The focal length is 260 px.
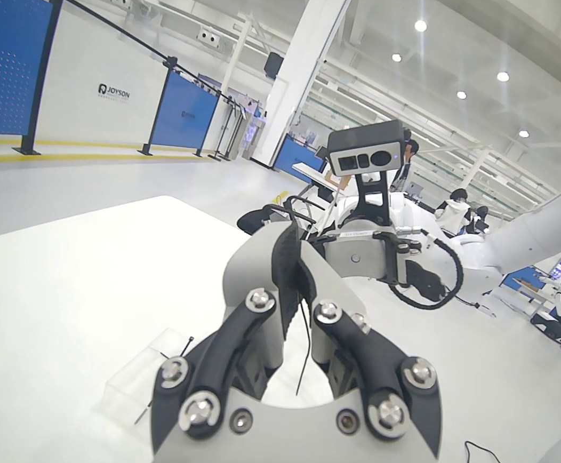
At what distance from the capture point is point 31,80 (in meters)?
1.747

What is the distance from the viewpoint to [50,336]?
0.277 metres

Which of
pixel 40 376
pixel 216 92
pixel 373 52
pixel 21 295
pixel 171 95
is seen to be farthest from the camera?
pixel 373 52

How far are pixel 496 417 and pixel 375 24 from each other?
6.038m

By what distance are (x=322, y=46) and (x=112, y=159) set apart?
3819mm

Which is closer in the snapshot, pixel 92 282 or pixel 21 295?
pixel 21 295

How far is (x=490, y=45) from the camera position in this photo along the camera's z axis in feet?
12.515

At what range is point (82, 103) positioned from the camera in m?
2.252

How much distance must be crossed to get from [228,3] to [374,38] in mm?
2867

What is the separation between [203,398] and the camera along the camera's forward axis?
6.0 cm

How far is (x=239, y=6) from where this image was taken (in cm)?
477.8

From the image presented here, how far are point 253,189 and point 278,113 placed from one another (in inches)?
70.50

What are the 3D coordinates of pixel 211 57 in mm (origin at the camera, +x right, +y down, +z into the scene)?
(-1377, -3457, 5159)

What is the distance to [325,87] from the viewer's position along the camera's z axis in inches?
223.81

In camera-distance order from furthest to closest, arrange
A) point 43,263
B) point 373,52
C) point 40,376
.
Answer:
point 373,52, point 43,263, point 40,376

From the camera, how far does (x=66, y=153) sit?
2.241 metres

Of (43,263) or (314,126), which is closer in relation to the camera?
(43,263)

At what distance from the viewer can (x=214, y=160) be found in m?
4.629

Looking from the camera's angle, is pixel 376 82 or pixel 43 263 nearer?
pixel 43 263

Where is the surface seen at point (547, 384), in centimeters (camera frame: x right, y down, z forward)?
(251.3, 144.1, 199.8)

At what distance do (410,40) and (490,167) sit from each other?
2967 mm

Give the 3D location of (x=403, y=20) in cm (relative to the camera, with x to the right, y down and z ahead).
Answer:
(213.2, -370.2, 427.0)

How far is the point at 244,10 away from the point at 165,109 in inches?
124.46
